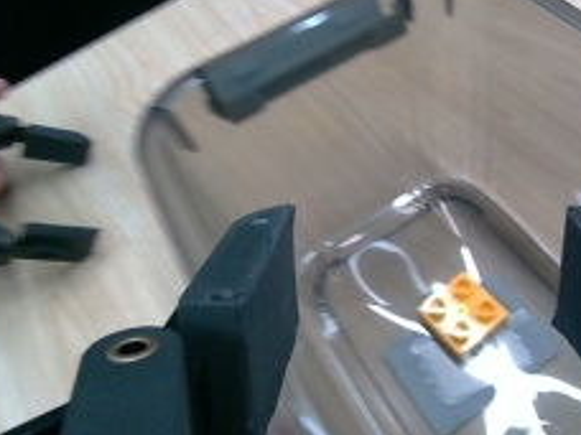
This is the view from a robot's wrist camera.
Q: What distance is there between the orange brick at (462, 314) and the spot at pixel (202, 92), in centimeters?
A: 15.5 cm
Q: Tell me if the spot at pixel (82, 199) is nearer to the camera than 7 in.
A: no
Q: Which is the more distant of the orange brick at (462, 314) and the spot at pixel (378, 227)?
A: the spot at pixel (378, 227)
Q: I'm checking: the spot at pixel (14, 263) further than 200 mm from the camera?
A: yes
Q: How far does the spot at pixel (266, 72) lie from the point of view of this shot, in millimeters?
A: 233 mm
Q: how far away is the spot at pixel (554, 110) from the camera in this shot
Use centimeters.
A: 22.1 cm
